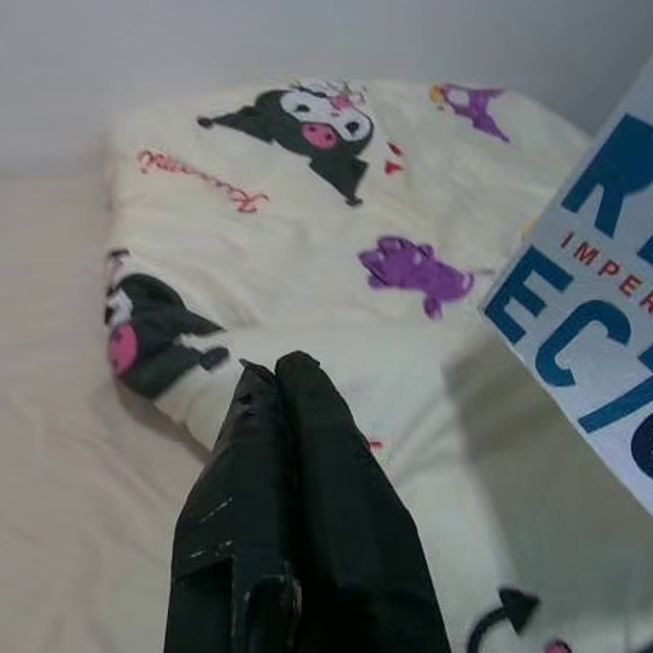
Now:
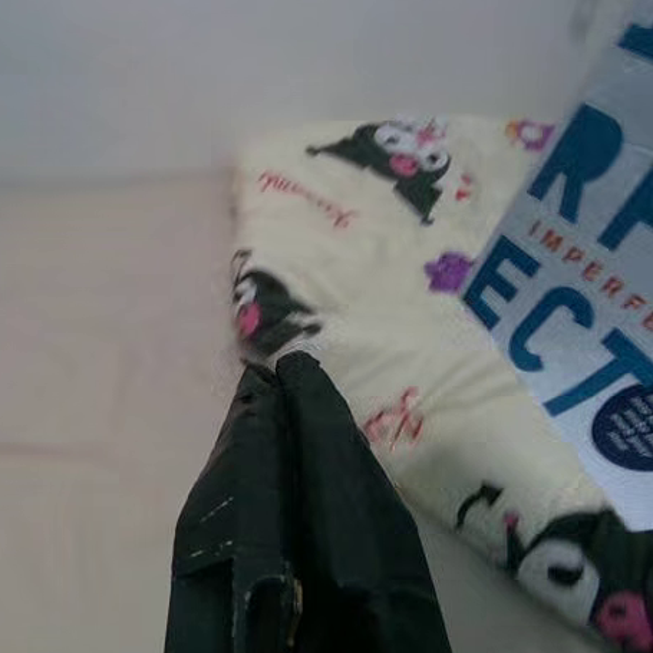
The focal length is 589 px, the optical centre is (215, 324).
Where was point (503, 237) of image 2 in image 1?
moved
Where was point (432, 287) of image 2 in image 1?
[373, 282]
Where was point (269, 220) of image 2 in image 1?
[151, 208]
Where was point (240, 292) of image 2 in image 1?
[112, 308]
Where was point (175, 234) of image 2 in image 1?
[33, 237]
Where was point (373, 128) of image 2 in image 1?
[279, 94]
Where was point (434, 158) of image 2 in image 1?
[354, 127]
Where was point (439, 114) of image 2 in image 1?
[352, 76]
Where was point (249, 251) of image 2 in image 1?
[125, 250]
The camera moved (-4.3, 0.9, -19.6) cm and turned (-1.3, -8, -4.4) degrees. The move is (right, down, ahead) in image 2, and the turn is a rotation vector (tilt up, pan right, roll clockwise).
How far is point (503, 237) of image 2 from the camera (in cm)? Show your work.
In image 1: it moved, so can't triangulate
Estimated depth ≈ 25.1 cm
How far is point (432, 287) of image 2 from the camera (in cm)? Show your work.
In image 1: (373, 282)
Lens distortion: small
With the camera's turn undone = (373, 282) rotated by (1.3, 8, 4.4) degrees = (469, 282)
Parallax in x = 469 − 432 = 37 px
Pixels from centre = 469 − 215 = 254 px
Depth = (focal length × move right − pixels from centre × move ahead) ÷ parallax = (589 × (-4.3) − 254 × (-19.6)) ÷ 37 = (-2532.7 − (-4978.4)) ÷ 37 = 2445.7 ÷ 37 = 66.1 cm
